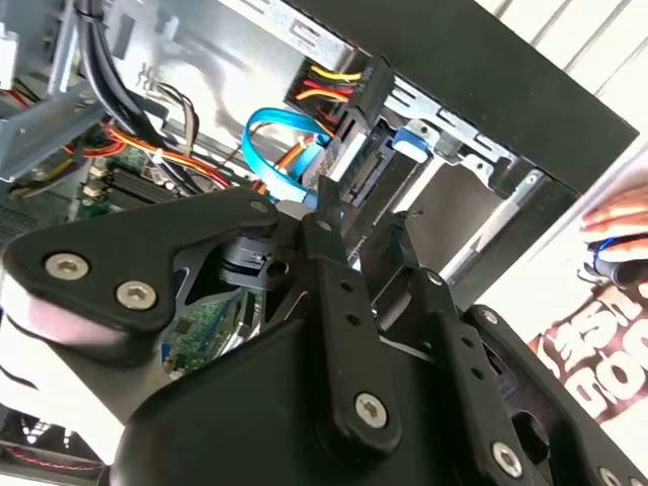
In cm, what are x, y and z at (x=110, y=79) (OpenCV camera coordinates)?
(-11.0, -8.4, 20.6)

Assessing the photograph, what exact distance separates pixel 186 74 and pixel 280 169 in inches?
4.64

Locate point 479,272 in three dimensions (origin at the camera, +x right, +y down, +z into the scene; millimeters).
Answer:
(86, 18, 218)

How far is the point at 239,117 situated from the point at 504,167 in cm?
22.7

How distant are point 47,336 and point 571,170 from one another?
20.9 centimetres

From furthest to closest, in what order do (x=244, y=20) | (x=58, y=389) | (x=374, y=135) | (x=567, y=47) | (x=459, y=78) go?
(x=567, y=47) → (x=244, y=20) → (x=374, y=135) → (x=459, y=78) → (x=58, y=389)

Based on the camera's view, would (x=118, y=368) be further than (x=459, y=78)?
No

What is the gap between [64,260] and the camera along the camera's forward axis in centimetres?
6.8

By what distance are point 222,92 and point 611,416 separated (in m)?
0.666

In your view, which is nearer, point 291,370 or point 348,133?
point 291,370

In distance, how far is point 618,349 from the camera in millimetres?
587

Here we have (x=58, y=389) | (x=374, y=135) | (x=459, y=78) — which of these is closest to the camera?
(x=58, y=389)

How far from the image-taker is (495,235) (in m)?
0.210

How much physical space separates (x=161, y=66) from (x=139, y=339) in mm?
310

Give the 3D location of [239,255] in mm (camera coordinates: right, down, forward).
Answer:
(-23, 4, 112)

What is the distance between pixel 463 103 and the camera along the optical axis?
0.168m

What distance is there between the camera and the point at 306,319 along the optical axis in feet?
0.286

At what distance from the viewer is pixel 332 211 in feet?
0.438

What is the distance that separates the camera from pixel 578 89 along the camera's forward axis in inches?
6.62

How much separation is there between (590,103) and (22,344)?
21.1cm

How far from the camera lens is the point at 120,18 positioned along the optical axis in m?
0.244

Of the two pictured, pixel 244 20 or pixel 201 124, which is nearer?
pixel 244 20

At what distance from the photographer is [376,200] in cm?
21.5
